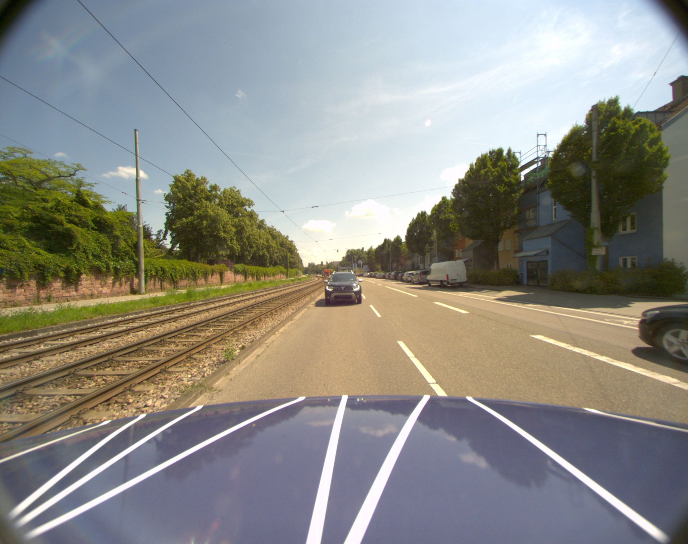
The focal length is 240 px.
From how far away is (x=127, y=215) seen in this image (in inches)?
1143

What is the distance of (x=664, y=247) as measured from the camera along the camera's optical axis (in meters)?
13.6

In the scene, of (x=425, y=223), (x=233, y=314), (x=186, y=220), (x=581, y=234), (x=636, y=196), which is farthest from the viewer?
(x=425, y=223)

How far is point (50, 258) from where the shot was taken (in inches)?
476

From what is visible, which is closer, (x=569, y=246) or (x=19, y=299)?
(x=19, y=299)

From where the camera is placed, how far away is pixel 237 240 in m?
43.2

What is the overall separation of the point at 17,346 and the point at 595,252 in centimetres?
2401

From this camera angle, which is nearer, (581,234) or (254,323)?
(254,323)

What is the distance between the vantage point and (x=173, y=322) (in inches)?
339

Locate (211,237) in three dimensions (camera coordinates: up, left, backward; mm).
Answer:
(5057, 17963, -32548)

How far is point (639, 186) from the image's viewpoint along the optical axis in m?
12.3

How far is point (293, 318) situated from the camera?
8.84 meters

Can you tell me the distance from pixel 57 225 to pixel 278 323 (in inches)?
555

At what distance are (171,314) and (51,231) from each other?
8.94 m

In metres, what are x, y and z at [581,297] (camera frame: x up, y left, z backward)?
(-1.25, -13.26, -13.59)

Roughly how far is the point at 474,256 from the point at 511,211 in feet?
26.9

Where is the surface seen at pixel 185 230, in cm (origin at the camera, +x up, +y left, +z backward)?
(589, 2142, -3242)

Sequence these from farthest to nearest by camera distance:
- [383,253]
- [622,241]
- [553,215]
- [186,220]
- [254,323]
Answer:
[383,253]
[186,220]
[553,215]
[622,241]
[254,323]

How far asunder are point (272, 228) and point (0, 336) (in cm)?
6473

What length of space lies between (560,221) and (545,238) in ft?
6.33

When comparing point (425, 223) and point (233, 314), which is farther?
point (425, 223)

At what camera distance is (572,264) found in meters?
17.9

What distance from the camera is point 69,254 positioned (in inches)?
506
